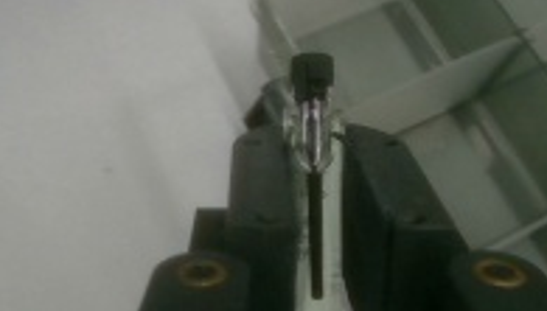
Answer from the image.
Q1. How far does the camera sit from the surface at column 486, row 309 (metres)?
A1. Roughly 0.063 metres.

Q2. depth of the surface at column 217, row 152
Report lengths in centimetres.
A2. Roughly 20.2 centimetres.

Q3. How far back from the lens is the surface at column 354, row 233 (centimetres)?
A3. Roughly 8.7 centimetres.

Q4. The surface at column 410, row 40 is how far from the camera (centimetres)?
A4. Roughly 22.2 centimetres.

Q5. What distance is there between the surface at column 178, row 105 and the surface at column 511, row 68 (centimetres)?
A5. Roughly 10.8 centimetres.

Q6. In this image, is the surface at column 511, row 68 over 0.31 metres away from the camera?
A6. Nope.

